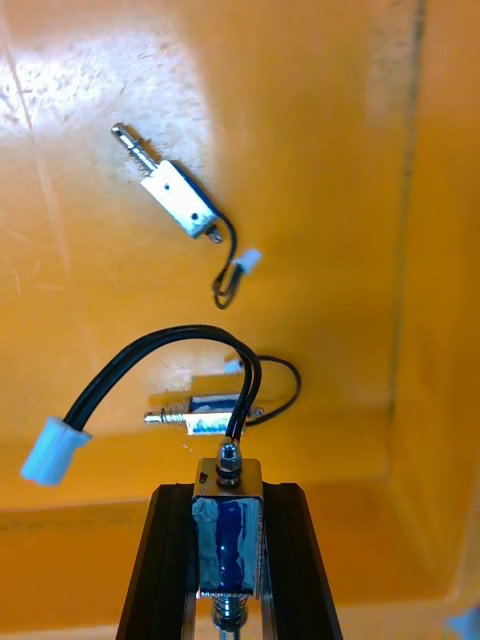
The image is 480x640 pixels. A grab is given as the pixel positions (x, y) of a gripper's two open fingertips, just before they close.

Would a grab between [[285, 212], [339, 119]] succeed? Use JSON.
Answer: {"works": false, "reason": "misses"}

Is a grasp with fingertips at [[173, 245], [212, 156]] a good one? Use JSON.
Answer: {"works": true}

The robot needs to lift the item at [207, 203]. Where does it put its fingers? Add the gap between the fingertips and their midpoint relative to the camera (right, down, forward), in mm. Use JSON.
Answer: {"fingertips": [[160, 234], [225, 175]], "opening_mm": 37, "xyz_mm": [-16, -44, 165]}

